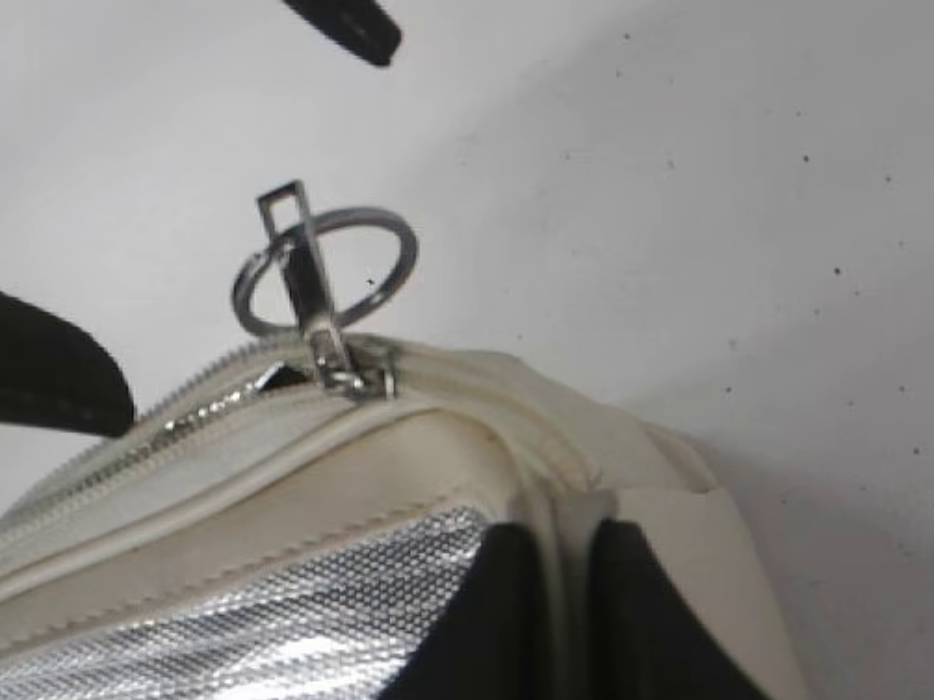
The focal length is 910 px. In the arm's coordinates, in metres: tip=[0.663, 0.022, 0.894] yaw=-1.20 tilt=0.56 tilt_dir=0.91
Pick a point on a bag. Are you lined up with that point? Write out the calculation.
Bag: at (474, 673)
Spot straight below the gripper: (676, 543)
Error right in the image: about 0.003 m
Error up in the image: about 0.000 m
Image right, in the arm's axes = (cos(yaw), sin(yaw)) = (cos(-1.20), sin(-1.20)) = (0.362, -0.932)
Image up, in the arm's axes = (-sin(yaw), cos(yaw)) = (0.932, 0.362)
Move = error right * image right + error up * image up = 0.003 * (0.362, -0.932) + 0.000 * (0.932, 0.362) = (0.001, -0.003) m
New position = tip + move = (0.663, 0.022) + (0.001, -0.003) = (0.664, 0.019) m
Length of the move = sqrt(0.001^2 + (-0.003)^2) = 0.003 m
Lined up (within 0.02 m)? 0.003 < 0.02, so yes
